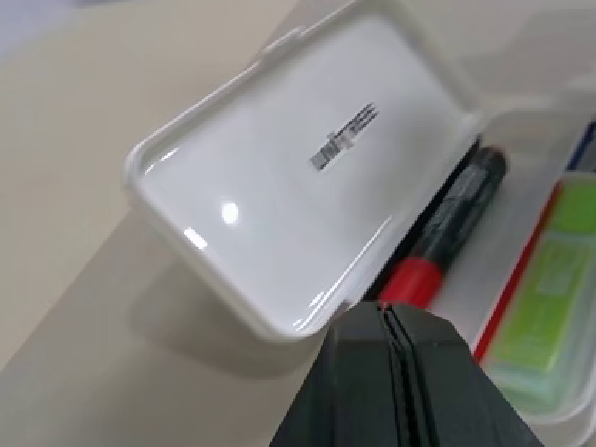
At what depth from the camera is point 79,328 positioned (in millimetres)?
267

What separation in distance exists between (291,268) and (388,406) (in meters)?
0.15

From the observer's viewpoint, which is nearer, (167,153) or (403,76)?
(167,153)

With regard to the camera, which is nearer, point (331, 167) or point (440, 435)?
point (440, 435)

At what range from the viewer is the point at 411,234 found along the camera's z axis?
0.827 ft

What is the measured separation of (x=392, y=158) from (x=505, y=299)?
0.311 feet

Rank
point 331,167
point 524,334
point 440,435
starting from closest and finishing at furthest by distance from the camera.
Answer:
point 440,435
point 524,334
point 331,167

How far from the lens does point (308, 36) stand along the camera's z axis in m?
0.27

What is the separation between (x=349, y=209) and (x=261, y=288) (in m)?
0.06

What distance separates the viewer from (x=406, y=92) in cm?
30.1

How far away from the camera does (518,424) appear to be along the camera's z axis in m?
0.06

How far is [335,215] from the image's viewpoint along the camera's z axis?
0.24 m

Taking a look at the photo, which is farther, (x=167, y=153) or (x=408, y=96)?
(x=408, y=96)

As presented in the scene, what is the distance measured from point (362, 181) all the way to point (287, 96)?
46 mm

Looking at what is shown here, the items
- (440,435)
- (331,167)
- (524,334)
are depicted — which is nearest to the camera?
(440,435)

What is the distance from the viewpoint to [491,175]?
27.6 cm

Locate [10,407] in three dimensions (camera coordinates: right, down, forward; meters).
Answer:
(-0.108, 0.069, 0.230)

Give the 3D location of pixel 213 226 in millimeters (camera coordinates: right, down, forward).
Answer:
(-28, 1, 209)

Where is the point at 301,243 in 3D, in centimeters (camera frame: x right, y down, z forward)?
(0.2, 0.8, 22.8)

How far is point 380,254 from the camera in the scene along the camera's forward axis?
0.24 m

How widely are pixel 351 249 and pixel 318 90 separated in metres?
0.07

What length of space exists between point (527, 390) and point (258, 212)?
11.0cm

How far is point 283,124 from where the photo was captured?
24.8cm
